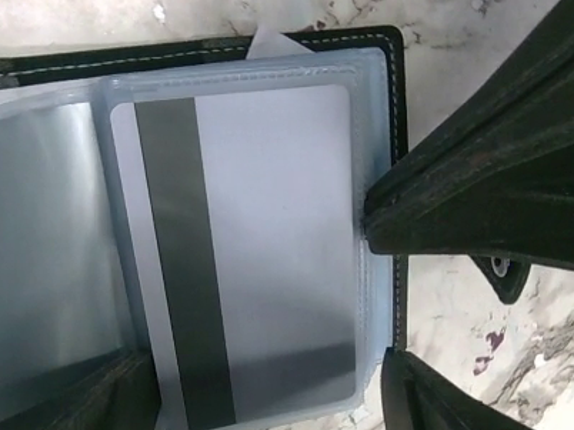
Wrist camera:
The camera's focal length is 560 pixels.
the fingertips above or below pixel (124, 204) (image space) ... below
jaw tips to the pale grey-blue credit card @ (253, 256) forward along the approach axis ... 0.5 in
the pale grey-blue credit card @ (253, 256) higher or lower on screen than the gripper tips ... higher
